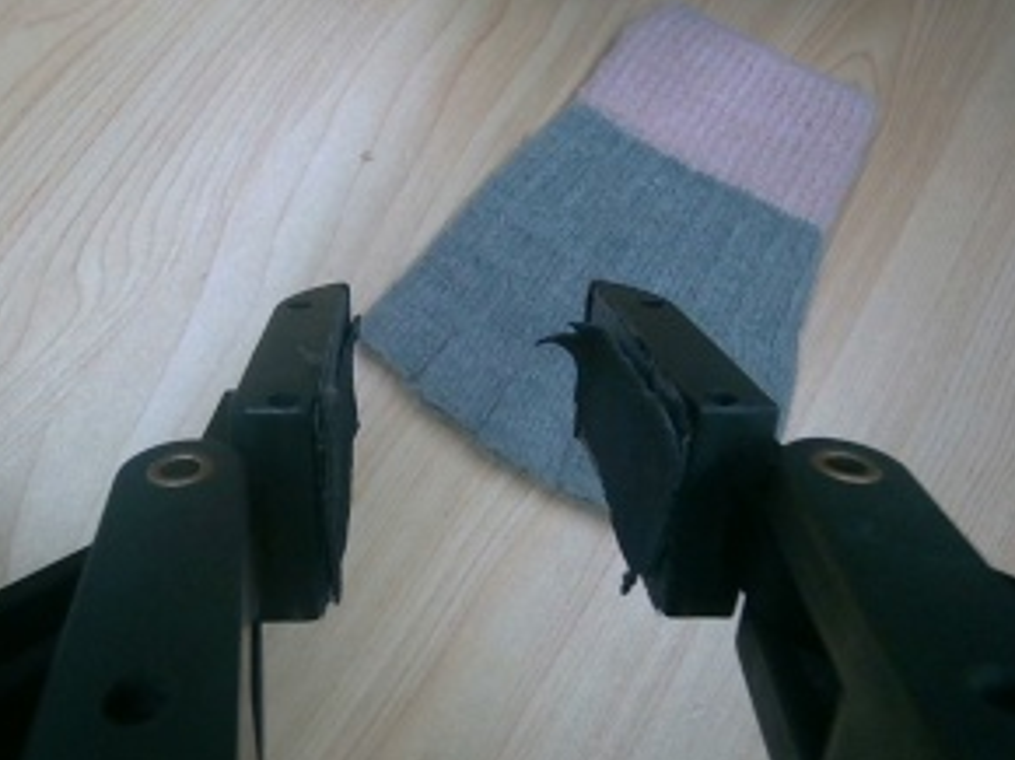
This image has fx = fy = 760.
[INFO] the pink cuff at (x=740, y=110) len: 8.8 cm
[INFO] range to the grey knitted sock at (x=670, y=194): 23.2 cm
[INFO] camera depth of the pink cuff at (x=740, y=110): 24.3 cm
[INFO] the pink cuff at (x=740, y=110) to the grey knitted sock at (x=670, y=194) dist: 4.1 cm
